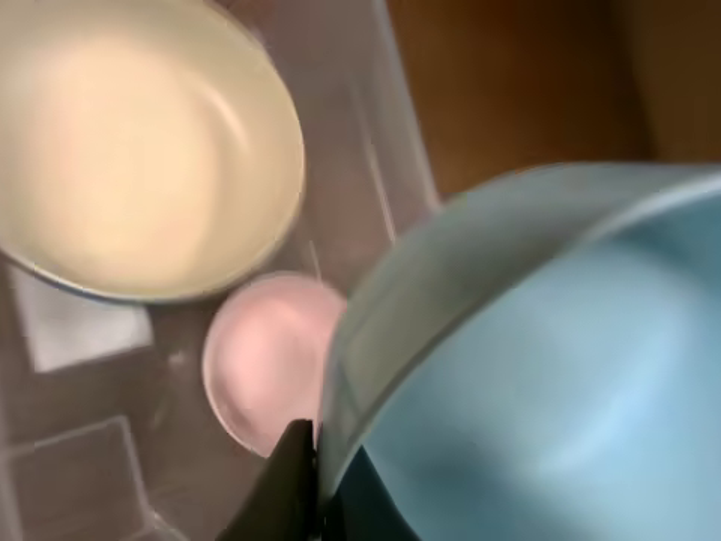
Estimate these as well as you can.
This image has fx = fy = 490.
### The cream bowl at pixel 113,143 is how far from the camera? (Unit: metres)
The camera is 0.304 metres from the cream bowl at pixel 113,143.

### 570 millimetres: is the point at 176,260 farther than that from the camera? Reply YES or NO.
NO

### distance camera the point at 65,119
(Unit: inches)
Close to 11.2 inches.

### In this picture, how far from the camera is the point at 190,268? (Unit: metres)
The depth is 0.318 metres.

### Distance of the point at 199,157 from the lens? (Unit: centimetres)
Roughly 33.7 centimetres from the viewpoint.

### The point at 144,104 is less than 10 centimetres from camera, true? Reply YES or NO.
NO

